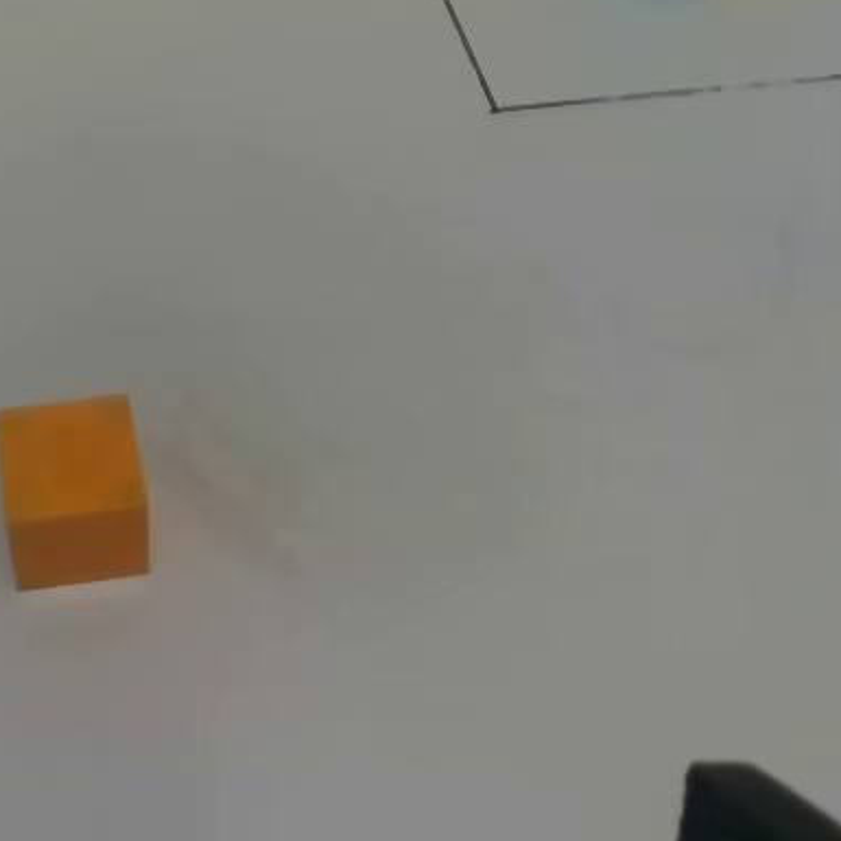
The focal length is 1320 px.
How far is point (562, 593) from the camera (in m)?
0.398
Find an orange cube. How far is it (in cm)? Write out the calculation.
Pixel: (73, 492)
Edges: (63, 403), (85, 581)
Span in pixels = √((85 − 63)² + (581 − 403)²) = 179 px
True span ≈ 5.3 cm
Depth = focal length × true span ÷ span in pixels = 1320 × 5.3 ÷ 179 = 39.1 cm
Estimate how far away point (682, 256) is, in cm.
47.7
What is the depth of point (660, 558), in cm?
40.6
